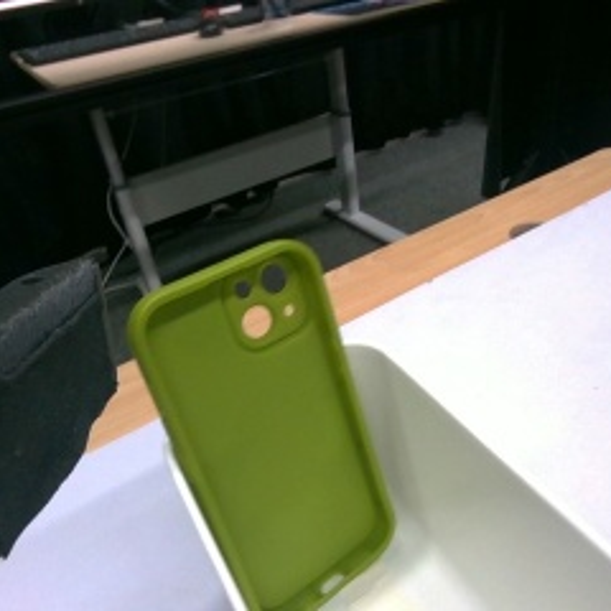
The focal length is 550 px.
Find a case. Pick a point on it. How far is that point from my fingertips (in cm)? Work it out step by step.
Where the fingertips would meet: at (357, 281), depth: about 10.8 cm
Case: at (232, 337), depth: about 20.6 cm
Forward = object depth - fingertip depth = 20.6 - 10.8 = 9.8 cm
Right of the fingertips: about -4.2 cm
Down from the fingertips: about 1.6 cm
Straight-line distance = sqrt(forward^2 + right^2 + down^2) = sqrt(9.8^2 + (-4.2)^2 + 1.6^2) = 10.8 cm
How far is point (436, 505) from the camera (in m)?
0.236
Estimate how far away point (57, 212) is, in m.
1.824
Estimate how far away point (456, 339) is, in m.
0.387
